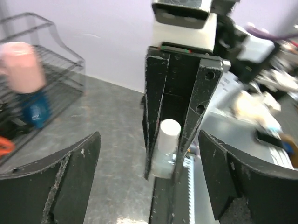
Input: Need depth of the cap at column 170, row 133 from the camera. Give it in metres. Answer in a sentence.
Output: The cap at column 170, row 133 sits 0.139 m from the camera.
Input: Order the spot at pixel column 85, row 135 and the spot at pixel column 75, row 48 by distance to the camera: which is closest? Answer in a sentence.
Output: Comparing the spot at pixel column 85, row 135 and the spot at pixel column 75, row 48, the smaller distance from the camera belongs to the spot at pixel column 85, row 135.
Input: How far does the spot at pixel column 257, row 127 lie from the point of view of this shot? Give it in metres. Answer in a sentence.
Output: Measured from the camera, the spot at pixel column 257, row 127 is 0.895 m away.
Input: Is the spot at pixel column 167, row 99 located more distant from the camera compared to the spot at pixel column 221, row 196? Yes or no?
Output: yes
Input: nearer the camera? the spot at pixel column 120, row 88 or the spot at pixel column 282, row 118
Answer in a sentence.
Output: Comparing how far the spot at pixel column 120, row 88 and the spot at pixel column 282, row 118 are from the camera, the nearer is the spot at pixel column 120, row 88.
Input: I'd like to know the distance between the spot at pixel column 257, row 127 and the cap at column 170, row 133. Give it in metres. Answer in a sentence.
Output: The segment joining the spot at pixel column 257, row 127 and the cap at column 170, row 133 has a length of 0.913 m.
